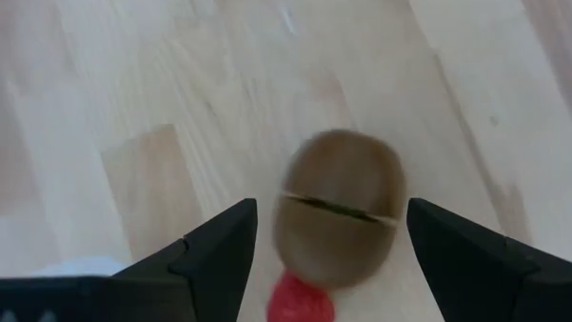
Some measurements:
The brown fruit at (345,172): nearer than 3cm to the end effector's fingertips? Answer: yes
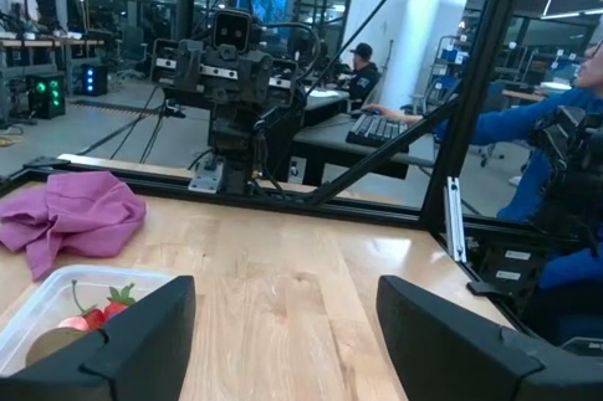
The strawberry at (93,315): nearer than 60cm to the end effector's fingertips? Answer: yes
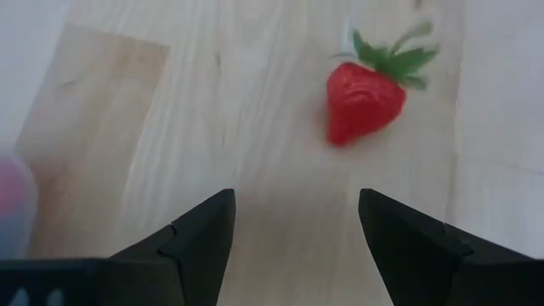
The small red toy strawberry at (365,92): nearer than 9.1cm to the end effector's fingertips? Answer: yes
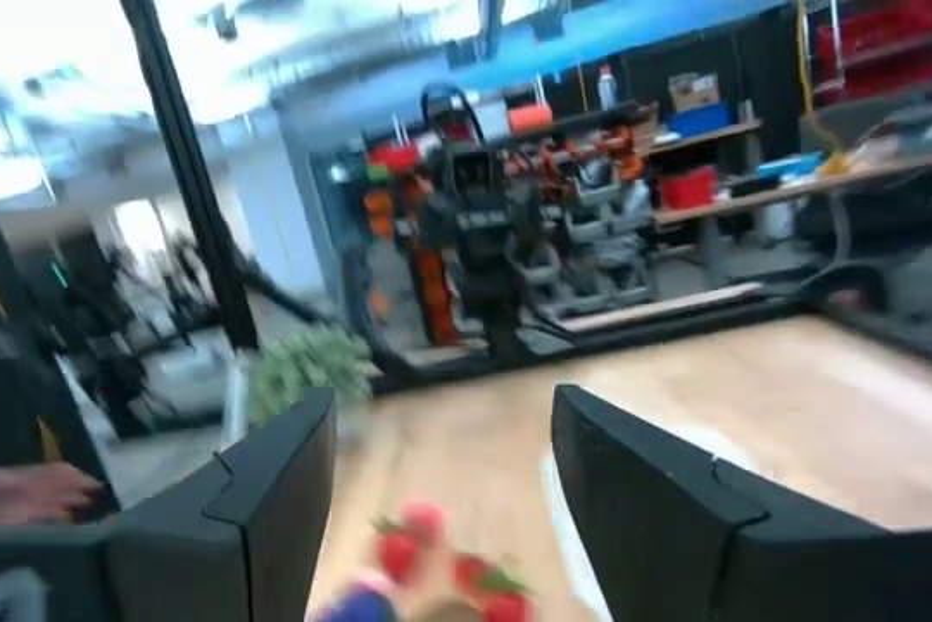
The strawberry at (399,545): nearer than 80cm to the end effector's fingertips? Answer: yes
